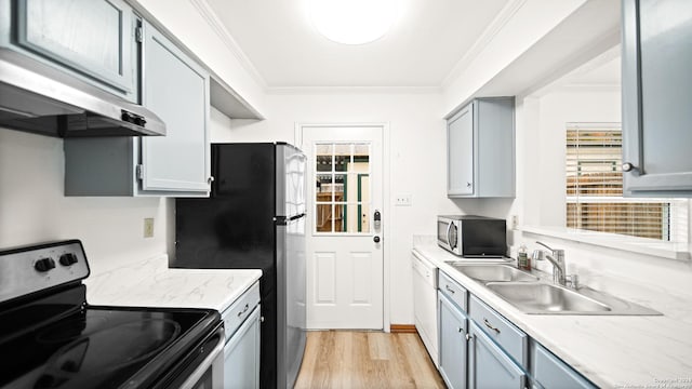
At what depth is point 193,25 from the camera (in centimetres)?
162

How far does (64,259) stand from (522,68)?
2442mm

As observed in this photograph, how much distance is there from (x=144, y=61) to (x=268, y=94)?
188 centimetres

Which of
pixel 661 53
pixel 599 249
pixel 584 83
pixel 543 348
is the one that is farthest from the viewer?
pixel 584 83

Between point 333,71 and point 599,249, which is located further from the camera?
point 333,71

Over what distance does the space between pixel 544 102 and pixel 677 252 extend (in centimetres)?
164

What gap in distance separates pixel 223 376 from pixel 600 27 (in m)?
2.21

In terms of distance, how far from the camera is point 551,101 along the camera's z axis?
2.56m

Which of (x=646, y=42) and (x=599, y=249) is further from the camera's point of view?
(x=599, y=249)

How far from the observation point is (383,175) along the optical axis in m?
3.07

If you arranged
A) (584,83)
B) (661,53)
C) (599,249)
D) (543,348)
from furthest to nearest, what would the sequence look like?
(584,83)
(599,249)
(543,348)
(661,53)

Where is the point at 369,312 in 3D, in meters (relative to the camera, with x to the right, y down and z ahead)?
(0.23, 1.16, 3.06)

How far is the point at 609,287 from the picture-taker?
59.9 inches

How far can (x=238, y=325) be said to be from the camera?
1501 mm

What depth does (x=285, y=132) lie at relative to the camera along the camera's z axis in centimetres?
307

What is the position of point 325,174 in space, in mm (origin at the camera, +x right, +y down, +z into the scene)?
(-199, -199, 3100)

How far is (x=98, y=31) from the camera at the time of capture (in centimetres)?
104

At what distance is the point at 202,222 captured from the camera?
1.94 metres

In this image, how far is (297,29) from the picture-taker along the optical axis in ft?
6.56

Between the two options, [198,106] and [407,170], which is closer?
[198,106]

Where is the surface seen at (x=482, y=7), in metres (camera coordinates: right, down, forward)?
(0.77, -1.05, 1.75)

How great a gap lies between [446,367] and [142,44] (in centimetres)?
245

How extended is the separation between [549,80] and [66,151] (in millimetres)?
2607
